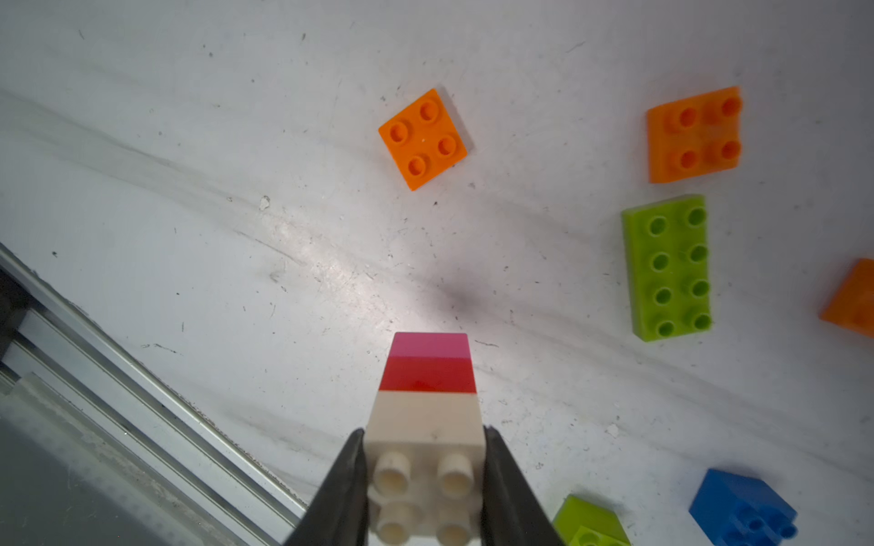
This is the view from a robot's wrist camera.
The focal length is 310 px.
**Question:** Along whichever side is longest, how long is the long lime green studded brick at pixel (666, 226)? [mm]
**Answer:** 63 mm

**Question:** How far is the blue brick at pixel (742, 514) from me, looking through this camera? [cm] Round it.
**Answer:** 16 cm

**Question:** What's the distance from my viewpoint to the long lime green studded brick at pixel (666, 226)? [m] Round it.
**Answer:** 0.14 m

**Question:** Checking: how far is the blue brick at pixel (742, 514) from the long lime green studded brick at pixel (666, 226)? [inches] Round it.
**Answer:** 6 in

